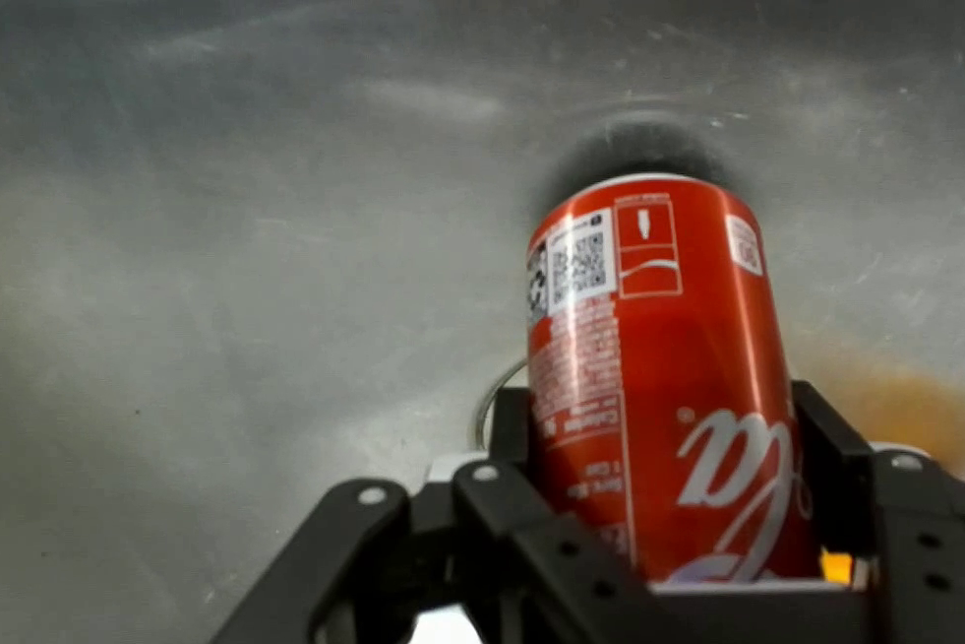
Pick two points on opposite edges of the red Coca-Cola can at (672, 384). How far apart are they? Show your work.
Physical size ≈ 5.1 cm
Edge pixels: (531, 408), (785, 365)
Apparent size = √((785 - 531)² + (408 - 365)²) = 258 px
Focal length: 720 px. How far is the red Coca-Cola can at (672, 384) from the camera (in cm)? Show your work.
Depth = focal length · physical size / apparent size = 720 · 5.1 / 258 = 14.2 cm
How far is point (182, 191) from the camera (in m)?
0.179
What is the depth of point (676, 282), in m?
0.141
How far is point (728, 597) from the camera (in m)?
0.095
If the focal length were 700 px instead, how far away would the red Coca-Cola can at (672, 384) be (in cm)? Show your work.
Depth = focal length · physical size / apparent size = 700 · 5.1 / 258 = 13.8 cm
